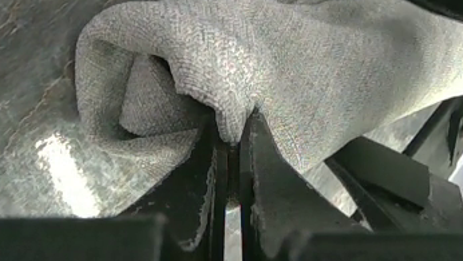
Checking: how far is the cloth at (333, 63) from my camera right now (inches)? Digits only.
6.9
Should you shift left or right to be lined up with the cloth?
right
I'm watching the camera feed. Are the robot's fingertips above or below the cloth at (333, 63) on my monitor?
below
